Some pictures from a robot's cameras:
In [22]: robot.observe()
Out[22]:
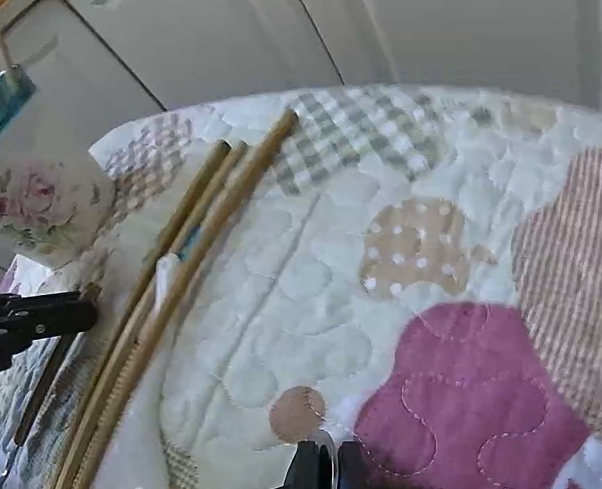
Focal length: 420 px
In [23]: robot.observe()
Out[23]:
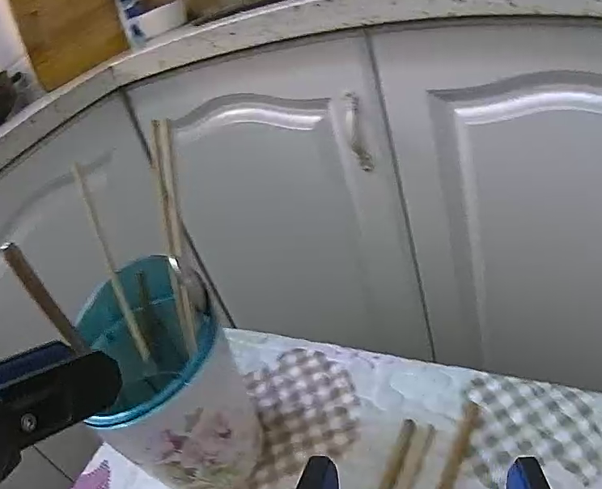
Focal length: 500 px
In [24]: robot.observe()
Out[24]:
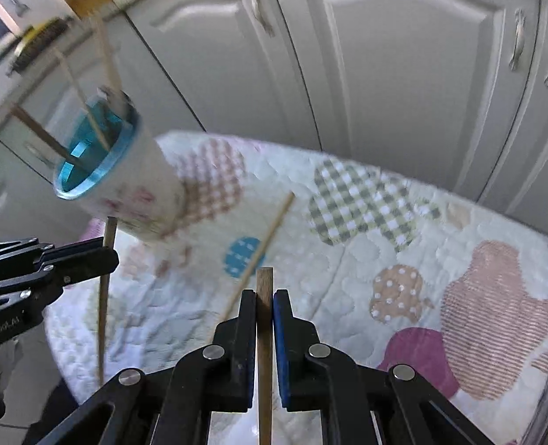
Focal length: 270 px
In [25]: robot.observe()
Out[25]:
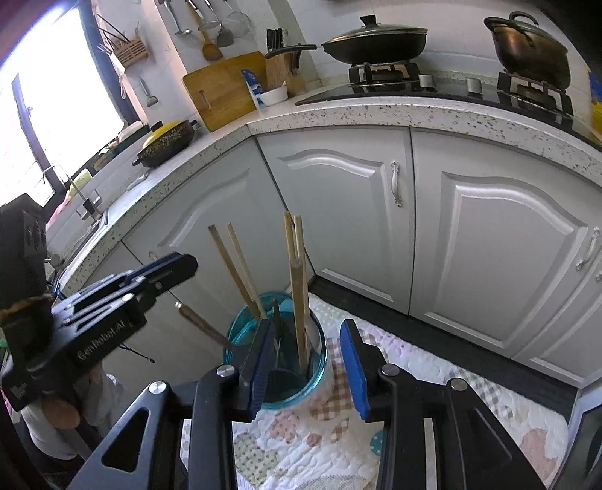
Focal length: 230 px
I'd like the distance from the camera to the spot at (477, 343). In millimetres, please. 600 millimeters
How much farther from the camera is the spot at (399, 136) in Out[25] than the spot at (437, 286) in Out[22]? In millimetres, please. 201 millimeters
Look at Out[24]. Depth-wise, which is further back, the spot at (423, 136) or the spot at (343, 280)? the spot at (423, 136)
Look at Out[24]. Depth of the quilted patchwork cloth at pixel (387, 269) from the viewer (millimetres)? 208 millimeters
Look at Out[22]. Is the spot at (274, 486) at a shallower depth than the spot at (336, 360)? yep
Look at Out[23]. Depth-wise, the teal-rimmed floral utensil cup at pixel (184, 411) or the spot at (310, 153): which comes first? the teal-rimmed floral utensil cup at pixel (184, 411)
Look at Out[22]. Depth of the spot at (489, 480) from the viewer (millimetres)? 102 millimeters
